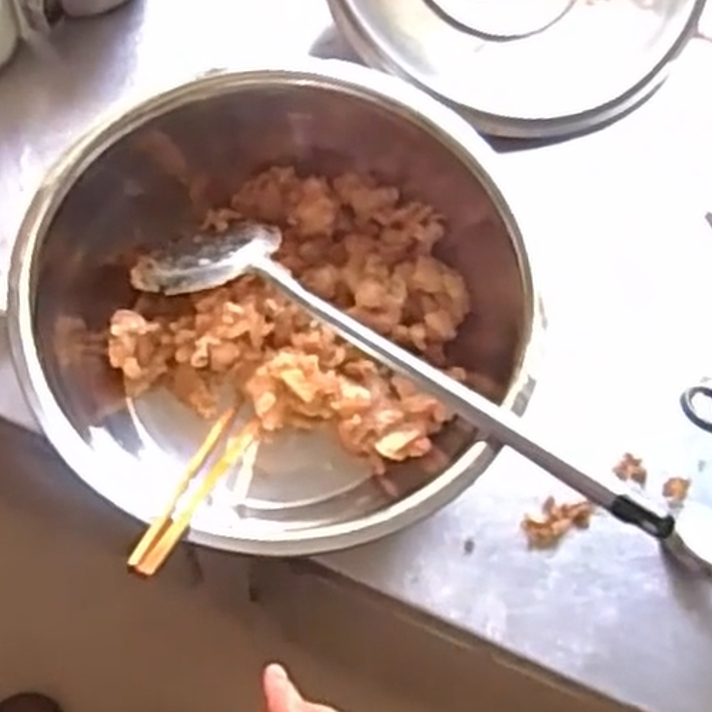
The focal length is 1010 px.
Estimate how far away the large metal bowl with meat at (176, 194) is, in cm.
69.1
